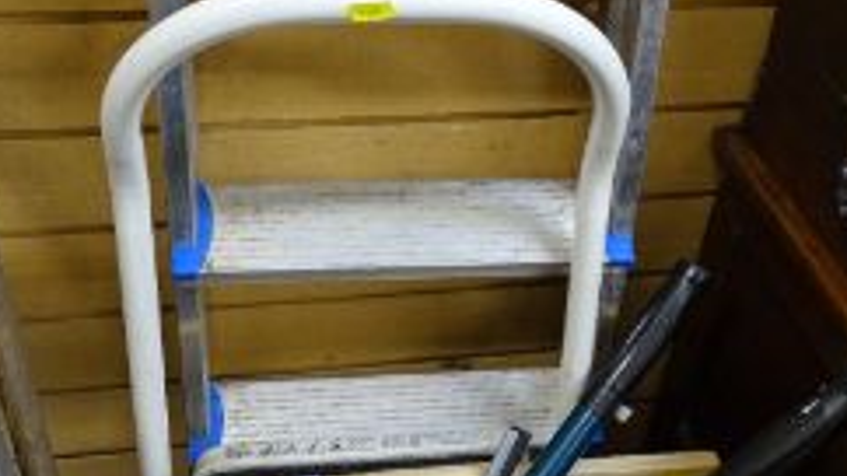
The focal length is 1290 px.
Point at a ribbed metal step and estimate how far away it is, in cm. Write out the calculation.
Location: (393, 229)
Edge pixels: (215, 232), (572, 225)
Span in pixels = sqrt((572 - 215)**2 + (232 - 225)**2) = 357 px
True span ~ 28.6 cm
Depth = focal length * true span / span in pixels = 1290 * 28.6 / 357 = 103.3 cm
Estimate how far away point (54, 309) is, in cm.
118.6
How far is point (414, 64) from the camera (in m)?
1.07
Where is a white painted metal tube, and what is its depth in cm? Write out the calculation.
Location: (348, 15)
Edge pixels: (117, 211), (614, 57)
Span in pixels = sqrt((614 - 117)**2 + (211 - 57)**2) = 520 px
True span ~ 34.0 cm
Depth = focal length * true span / span in pixels = 1290 * 34.0 / 520 = 84.3 cm
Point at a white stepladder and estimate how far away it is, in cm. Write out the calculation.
Location: (369, 239)
Edge pixels: (138, 442), (600, 36)
Span in pixels = sqrt((600 - 138)**2 + (442 - 36)**2) = 615 px
True span ~ 49.6 cm
Depth = focal length * true span / span in pixels = 1290 * 49.6 / 615 = 104.0 cm
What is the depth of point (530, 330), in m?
1.32
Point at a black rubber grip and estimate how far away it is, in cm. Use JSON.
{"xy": [775, 453], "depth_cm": 98.8}
